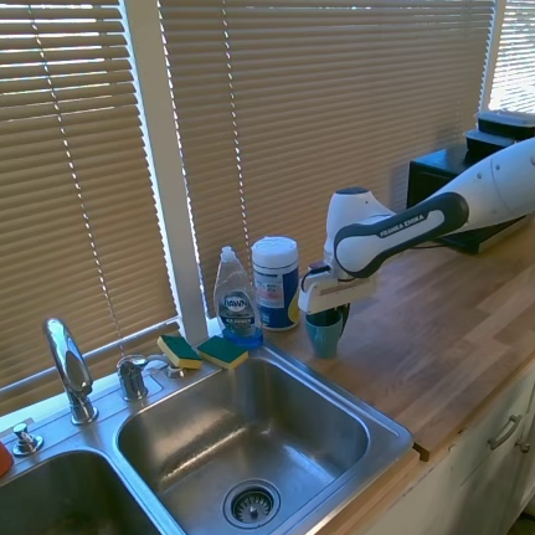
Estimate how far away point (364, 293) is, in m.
1.114
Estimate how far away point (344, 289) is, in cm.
106.8
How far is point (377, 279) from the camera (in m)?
1.115
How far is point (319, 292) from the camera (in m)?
1.029
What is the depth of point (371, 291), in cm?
112.6
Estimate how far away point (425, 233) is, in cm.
80.8
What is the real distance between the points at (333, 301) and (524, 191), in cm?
45.2
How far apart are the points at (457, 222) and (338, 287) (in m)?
0.339
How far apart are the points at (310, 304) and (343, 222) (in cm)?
18.1
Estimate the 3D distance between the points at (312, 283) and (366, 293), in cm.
16.6
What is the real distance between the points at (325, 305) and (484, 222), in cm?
38.4
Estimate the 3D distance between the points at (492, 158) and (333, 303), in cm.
43.9
